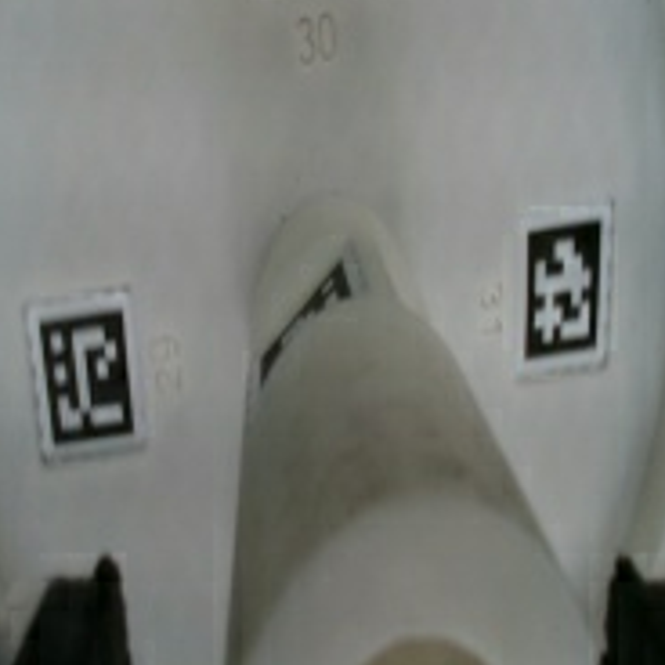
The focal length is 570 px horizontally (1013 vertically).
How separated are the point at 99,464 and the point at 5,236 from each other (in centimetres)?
3.9

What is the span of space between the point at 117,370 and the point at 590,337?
128 mm

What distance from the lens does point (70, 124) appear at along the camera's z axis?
135 mm

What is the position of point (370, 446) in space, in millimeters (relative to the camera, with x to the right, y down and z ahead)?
(5, 8, 69)

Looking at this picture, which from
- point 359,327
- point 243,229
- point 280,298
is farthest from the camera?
point 243,229

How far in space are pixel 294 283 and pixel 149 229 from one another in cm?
4.3

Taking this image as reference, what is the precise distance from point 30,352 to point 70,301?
0.01 m

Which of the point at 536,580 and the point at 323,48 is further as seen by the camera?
the point at 323,48

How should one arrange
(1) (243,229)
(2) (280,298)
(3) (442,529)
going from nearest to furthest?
(3) (442,529) < (2) (280,298) < (1) (243,229)

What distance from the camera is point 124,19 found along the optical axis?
13.2 cm

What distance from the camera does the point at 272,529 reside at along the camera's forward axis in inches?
2.73

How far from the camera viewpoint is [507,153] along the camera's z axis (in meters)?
0.15

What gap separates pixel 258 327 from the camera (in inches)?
5.27

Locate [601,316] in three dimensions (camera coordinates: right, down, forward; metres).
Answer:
(0.074, -0.003, 0.158)

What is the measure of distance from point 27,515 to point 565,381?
0.15m

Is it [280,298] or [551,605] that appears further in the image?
[280,298]

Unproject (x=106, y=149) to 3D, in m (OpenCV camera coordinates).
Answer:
(-0.054, -0.025, 0.137)

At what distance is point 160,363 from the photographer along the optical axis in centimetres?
14.9

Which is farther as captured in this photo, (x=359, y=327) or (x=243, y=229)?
(x=243, y=229)

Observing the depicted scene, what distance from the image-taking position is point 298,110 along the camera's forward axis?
0.459ft

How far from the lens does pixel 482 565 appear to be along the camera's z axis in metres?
0.06

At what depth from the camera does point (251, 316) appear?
0.482ft

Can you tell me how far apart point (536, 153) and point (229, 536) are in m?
0.10
